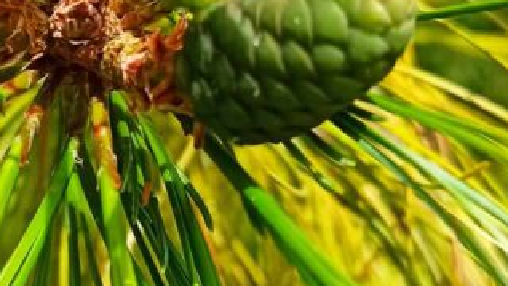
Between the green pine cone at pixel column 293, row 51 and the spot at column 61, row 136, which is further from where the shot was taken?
the spot at column 61, row 136

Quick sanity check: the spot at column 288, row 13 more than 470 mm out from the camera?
no

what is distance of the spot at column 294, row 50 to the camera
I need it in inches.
approximately 7.9 in

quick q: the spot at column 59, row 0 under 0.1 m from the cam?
no

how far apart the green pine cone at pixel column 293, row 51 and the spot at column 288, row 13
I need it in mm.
approximately 7 mm

